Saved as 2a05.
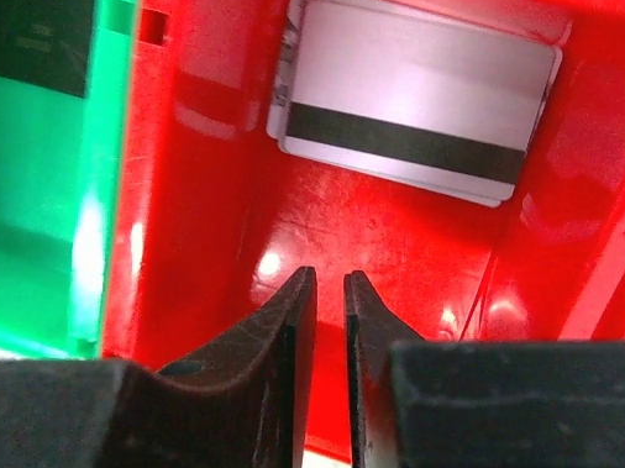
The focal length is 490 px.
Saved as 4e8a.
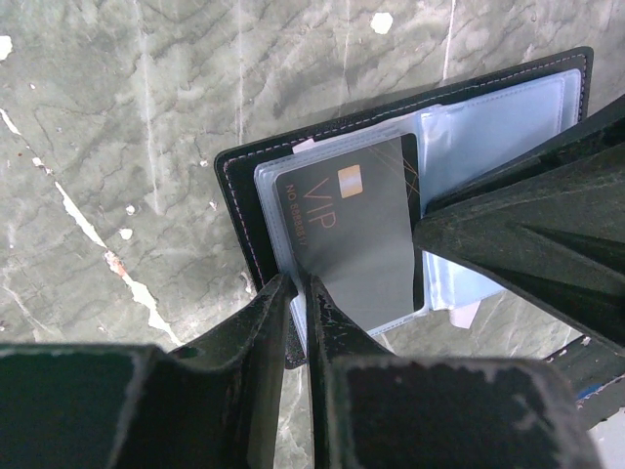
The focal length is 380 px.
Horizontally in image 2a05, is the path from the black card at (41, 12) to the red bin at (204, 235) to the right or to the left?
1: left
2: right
2
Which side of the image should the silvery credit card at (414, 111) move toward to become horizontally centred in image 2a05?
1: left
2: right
1
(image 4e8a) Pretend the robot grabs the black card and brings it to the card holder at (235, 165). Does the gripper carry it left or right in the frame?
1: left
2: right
1
